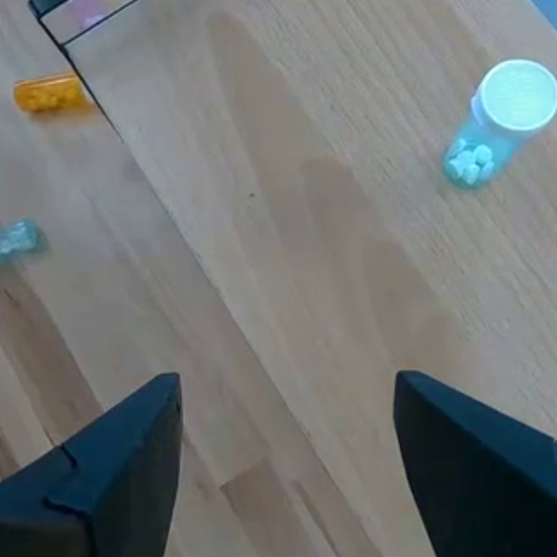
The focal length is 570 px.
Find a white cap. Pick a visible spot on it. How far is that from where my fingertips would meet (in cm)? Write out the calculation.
Where the fingertips would meet: at (298, 393), depth ≈ 10.9 cm
White cap: at (517, 96), depth ≈ 19.2 cm
Ahead = object depth - fingertip depth = 19.2 - 10.9 = 8.3 cm
Right of the fingertips ≈ 8.3 cm
Down from the fingertips ≈ -8.7 cm
Straight-line distance = √(ahead² + right² + down²) = √(8.3² + 8.3² + (-8.7)²) = 14.6 cm
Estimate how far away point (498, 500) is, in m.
0.07
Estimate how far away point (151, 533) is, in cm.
8.1
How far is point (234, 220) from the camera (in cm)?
25.6
